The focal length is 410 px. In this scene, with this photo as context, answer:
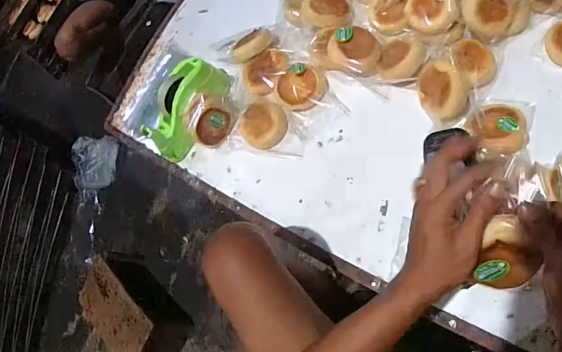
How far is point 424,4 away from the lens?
23.73 inches

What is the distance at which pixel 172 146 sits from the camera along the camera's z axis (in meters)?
0.794

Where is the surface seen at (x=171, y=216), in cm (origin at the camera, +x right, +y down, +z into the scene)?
(-31.1, 10.6, 110.6)

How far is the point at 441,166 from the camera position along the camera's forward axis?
1.156 feet

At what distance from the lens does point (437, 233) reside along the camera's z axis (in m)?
0.328

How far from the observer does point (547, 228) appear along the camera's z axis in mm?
285

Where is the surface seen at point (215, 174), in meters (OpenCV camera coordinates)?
(-0.126, -0.004, 0.770)

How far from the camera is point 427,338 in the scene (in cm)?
50.9

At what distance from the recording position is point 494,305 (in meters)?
0.502

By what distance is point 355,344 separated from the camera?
337mm

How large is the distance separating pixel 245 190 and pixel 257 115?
0.135 meters

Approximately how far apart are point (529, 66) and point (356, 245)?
1.387ft

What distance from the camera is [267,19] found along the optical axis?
80.7cm

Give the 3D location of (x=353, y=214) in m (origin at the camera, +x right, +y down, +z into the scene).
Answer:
(0.118, 0.063, 0.646)
